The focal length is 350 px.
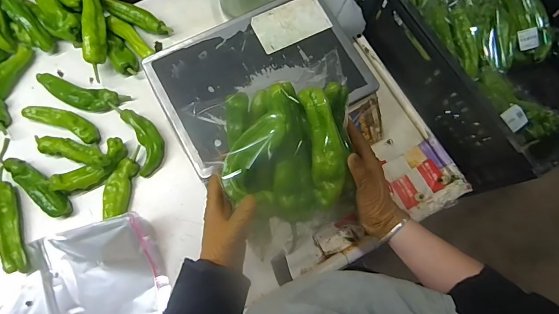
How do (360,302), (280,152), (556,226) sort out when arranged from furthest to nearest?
1. (556,226)
2. (280,152)
3. (360,302)

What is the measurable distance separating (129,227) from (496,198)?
4.666 feet

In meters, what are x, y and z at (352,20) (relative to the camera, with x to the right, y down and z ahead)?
(0.141, -0.262, 0.669)

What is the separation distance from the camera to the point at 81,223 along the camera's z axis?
60.7cm

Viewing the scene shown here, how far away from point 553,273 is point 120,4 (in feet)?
5.973

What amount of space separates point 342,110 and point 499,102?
375 millimetres

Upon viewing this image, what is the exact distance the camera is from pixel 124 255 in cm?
57.7

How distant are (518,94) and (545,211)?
0.992 meters

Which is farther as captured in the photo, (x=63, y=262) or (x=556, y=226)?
(x=556, y=226)

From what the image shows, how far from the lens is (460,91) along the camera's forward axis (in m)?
0.562

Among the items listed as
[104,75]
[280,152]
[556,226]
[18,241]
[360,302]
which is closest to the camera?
[360,302]

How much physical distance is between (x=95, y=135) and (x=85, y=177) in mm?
79

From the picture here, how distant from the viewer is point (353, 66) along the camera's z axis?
588 millimetres

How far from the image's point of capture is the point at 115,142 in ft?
1.999

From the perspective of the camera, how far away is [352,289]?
1.128 ft

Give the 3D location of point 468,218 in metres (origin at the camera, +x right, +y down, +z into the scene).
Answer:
(0.812, 0.266, 1.500)

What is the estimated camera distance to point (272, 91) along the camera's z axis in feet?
1.338

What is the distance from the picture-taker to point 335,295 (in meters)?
0.338

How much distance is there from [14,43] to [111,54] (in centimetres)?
18.3

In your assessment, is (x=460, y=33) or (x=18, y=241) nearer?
(x=18, y=241)

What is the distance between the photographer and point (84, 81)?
0.669 meters

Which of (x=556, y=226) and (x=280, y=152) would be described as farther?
(x=556, y=226)

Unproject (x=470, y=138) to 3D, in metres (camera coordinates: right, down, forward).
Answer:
(0.333, -0.033, 0.608)
